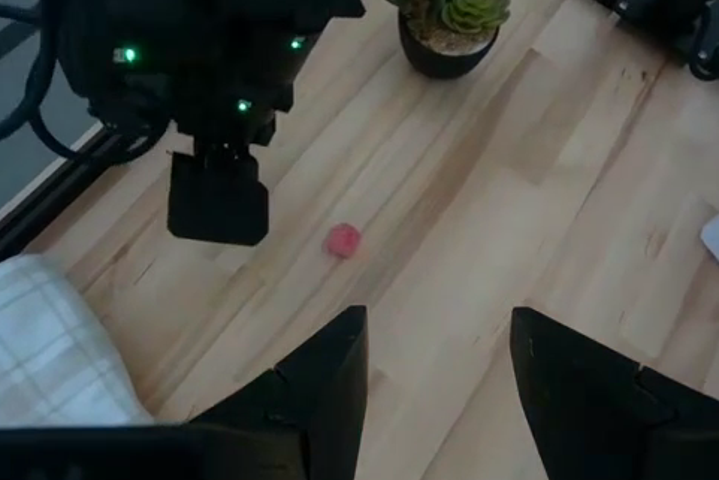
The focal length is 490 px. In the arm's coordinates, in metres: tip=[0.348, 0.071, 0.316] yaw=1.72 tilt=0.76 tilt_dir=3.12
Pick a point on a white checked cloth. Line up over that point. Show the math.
White checked cloth: at (20, 367)
Spot straight below the gripper: (349, 419)
Offset right in the picture ≈ -0.233 m
Offset up in the picture ≈ 0.028 m
Picture right, in the arm's axes = (cos(yaw), sin(yaw)) = (cos(1.72), sin(1.72)) = (-0.149, 0.989)
Picture up, in the arm's axes = (-sin(yaw), cos(yaw)) = (-0.989, -0.149)
Move = offset right × picture right + offset up × picture up = -0.233 × (-0.149, 0.989) + 0.028 × (-0.989, -0.149) = (0.007, -0.235) m
Goal = tip + move = (0.348, 0.071) + (0.007, -0.235) = (0.355, -0.164) m
Distance to move = √(0.007² + (-0.235)²) = 0.235 m
Lined up before the move (within 0.02 m)? 0.235 ≥ 0.02, so no
